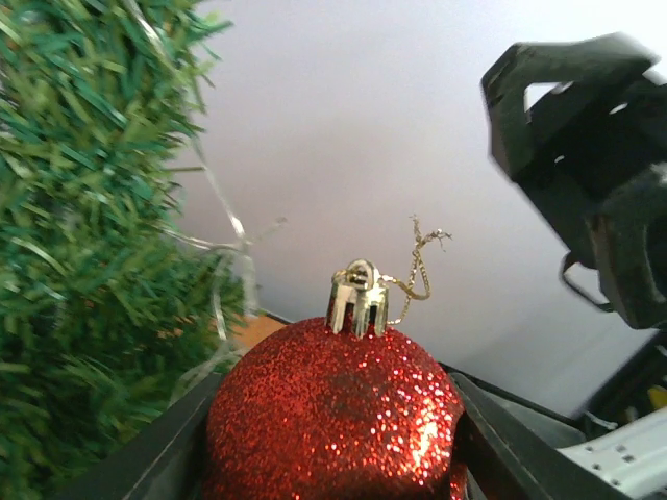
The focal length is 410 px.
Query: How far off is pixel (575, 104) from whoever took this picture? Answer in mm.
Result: 164
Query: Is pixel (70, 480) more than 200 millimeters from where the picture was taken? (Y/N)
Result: N.
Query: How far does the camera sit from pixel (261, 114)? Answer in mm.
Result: 620
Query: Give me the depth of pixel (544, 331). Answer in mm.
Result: 688
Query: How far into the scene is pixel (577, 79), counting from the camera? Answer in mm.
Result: 142
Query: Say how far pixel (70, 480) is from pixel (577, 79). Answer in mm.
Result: 223
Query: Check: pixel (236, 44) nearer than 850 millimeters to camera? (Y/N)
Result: Y.
